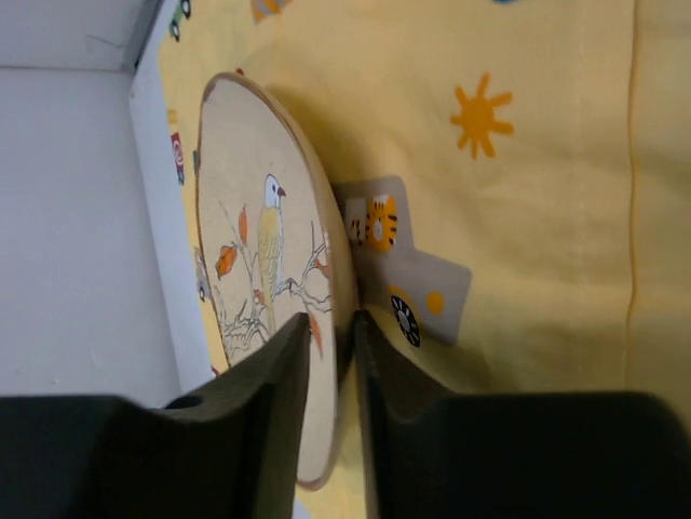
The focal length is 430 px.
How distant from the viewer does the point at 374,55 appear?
0.139 meters

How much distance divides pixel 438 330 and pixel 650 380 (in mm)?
58

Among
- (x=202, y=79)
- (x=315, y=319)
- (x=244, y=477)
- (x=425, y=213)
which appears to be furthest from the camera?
(x=202, y=79)

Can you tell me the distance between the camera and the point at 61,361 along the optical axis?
26.05 inches

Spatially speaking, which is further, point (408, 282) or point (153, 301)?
point (153, 301)

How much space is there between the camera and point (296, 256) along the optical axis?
0.196 metres

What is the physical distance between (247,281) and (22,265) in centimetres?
55.3

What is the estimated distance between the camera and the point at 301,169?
0.170m

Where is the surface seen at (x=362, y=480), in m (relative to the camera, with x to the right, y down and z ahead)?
(0.007, 0.103, 0.201)

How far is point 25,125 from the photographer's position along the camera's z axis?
1.991 feet

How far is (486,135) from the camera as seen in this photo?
4.12 inches

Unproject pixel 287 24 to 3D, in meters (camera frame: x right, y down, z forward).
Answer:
(-0.026, -0.105, 0.187)

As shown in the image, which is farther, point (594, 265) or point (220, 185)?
point (220, 185)

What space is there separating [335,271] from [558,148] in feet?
0.247

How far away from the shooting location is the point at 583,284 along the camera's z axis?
0.091 m

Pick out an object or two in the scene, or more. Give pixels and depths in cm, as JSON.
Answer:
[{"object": "mat", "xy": [518, 162], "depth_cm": 10.0}]

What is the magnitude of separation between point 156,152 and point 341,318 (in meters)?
0.513

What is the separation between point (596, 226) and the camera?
8.7cm
